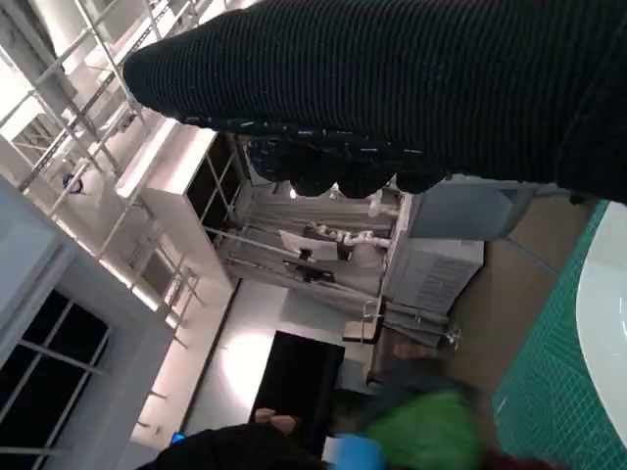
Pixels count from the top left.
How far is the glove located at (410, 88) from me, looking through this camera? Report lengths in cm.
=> ~6.9 cm
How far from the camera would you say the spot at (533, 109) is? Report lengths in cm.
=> ~6.1 cm
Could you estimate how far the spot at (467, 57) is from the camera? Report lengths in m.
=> ~0.064 m
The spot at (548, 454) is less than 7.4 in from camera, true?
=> nope
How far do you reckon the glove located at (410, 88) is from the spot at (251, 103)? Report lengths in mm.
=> ~33 mm
